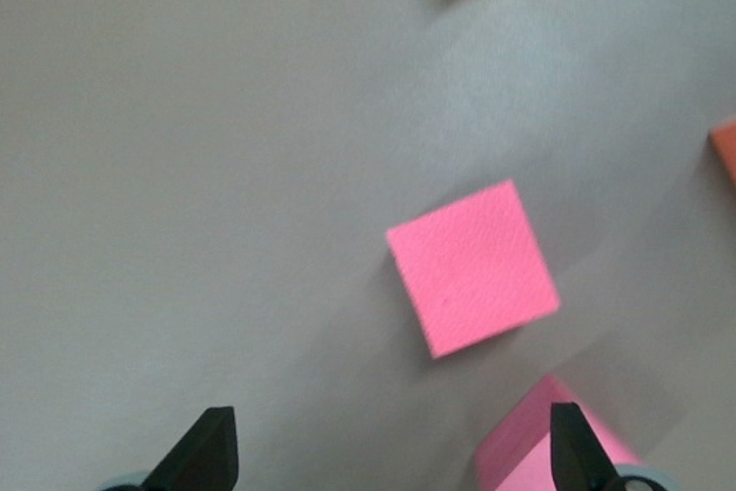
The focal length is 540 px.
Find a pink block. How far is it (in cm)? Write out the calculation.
Location: (470, 264)
Endpoints: (448, 205), (498, 332)
Size in pixels = √((498 − 448)² + (332 − 205)²) = 136 px
True size ≈ 6.0 cm
Depth = focal length × true size ÷ size in pixels = 540 × 6.0 ÷ 136 = 23.8 cm
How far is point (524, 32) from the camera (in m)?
0.298
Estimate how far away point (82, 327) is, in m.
0.299
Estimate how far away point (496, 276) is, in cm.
23.5
